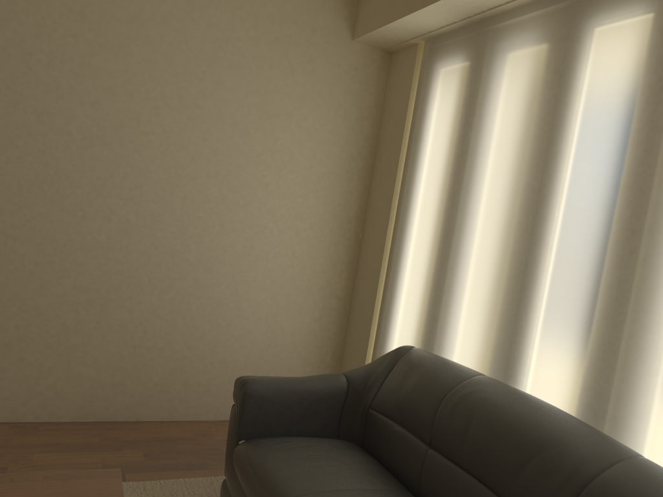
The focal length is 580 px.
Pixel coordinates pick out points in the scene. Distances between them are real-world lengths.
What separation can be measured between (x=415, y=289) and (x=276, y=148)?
1272 mm

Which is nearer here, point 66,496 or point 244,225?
point 66,496

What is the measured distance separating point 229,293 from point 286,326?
1.52 feet

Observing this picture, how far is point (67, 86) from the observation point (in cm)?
318

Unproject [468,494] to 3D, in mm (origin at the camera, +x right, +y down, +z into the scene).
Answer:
(484, 865, 2029)

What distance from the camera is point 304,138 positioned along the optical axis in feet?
12.3

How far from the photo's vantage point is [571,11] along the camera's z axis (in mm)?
2449

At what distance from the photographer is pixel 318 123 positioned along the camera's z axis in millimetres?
3785

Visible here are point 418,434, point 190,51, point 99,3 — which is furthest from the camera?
point 190,51

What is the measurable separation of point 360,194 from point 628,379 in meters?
2.29

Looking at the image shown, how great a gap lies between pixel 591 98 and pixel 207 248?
231 cm

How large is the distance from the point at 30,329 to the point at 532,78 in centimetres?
296

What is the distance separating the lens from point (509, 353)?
8.37 ft

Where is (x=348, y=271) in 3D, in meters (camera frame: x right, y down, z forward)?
(0.12, 0.16, 4.02)

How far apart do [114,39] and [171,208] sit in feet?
3.29

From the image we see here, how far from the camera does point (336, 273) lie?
398 centimetres

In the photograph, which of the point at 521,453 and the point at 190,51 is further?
the point at 190,51

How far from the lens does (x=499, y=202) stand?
8.94 ft

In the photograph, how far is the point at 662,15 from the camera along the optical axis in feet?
6.74

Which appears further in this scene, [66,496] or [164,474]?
[164,474]

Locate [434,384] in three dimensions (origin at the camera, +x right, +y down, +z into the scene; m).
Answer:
(0.43, 0.57, 2.41)

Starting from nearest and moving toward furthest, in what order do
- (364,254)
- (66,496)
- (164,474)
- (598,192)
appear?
(66,496)
(598,192)
(164,474)
(364,254)

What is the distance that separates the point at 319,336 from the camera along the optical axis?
13.1 feet
